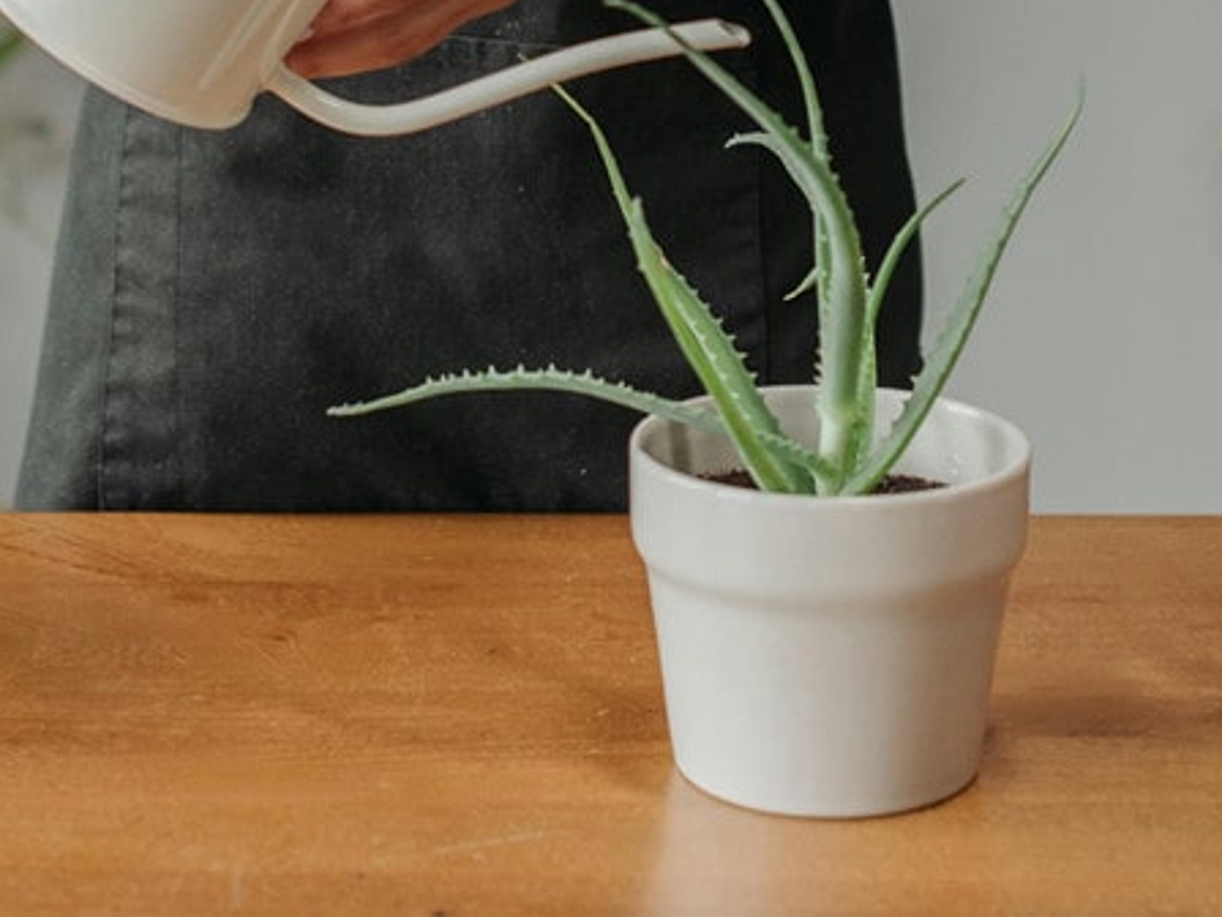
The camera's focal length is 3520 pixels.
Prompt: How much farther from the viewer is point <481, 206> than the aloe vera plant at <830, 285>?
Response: ~0.390 m

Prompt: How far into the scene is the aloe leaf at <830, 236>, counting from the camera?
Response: ~1.088 m

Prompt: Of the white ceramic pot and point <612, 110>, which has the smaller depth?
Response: The white ceramic pot

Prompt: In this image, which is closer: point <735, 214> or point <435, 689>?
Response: Point <435, 689>

